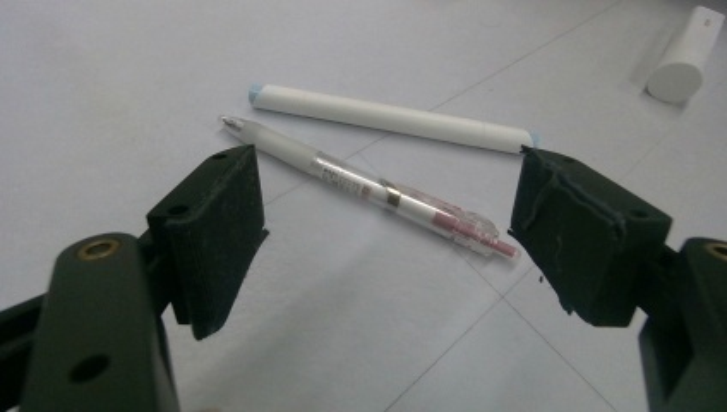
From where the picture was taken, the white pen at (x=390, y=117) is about 19 centimeters away.
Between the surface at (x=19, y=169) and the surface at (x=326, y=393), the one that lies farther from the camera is the surface at (x=19, y=169).
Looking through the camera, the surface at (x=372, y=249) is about 16 centimeters away.
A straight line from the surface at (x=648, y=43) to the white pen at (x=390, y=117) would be 21 centimeters long.
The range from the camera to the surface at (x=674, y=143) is 20 centimeters.
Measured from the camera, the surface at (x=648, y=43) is 26 centimeters away.
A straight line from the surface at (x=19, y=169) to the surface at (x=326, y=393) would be 16 centimeters long.
